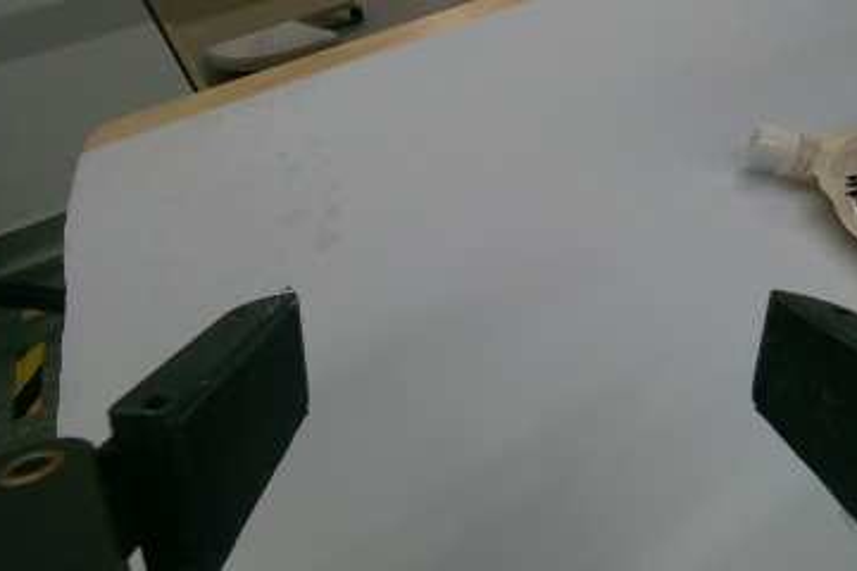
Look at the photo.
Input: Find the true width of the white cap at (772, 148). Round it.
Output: 2 cm
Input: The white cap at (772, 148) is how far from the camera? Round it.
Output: 23 cm
